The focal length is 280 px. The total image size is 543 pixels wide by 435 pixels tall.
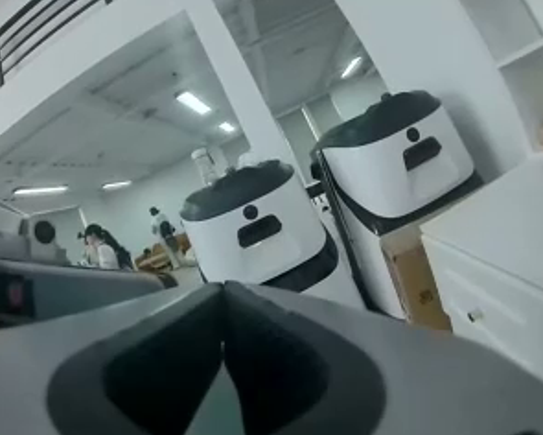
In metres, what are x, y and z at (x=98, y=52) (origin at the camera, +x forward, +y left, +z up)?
(1.667, 1.366, 1.272)

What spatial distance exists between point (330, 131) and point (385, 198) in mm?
384

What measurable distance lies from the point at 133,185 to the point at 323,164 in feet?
19.466

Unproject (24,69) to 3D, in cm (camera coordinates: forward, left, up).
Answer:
(169.9, 227.9, 127.6)

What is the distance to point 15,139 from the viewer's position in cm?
211.9

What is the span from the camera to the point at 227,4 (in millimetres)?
1807

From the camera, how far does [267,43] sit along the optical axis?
3097mm

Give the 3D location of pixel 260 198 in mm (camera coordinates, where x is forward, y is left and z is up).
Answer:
(1030, 40, 70)

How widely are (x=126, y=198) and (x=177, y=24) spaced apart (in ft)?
17.464

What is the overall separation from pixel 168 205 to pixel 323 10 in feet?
16.777

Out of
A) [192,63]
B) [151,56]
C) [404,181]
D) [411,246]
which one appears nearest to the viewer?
[411,246]

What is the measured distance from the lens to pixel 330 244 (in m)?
1.147

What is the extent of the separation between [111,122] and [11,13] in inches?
75.21

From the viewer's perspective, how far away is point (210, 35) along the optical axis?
163.7 cm

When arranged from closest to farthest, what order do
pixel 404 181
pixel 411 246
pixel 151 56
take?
pixel 411 246 < pixel 404 181 < pixel 151 56

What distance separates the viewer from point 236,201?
3.334 ft

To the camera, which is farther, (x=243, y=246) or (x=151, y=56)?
(x=151, y=56)

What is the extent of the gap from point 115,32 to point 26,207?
493.8cm

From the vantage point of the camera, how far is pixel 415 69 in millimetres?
1261

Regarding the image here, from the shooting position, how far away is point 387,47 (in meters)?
1.375

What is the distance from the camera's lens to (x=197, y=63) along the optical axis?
2.837 m

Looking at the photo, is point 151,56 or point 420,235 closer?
point 420,235

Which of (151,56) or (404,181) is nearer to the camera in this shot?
(404,181)
